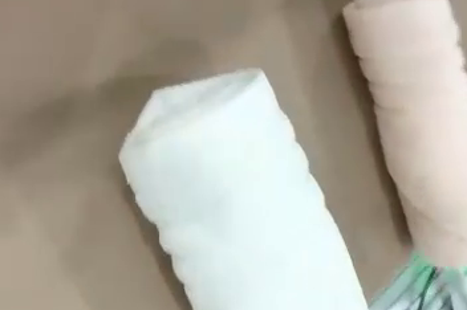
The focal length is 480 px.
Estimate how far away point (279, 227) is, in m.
0.23
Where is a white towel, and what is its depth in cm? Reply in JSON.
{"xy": [215, 166], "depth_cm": 20.7}
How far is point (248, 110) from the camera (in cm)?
21.3
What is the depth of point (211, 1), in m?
0.27
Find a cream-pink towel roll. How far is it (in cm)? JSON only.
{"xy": [405, 31], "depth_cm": 29.4}
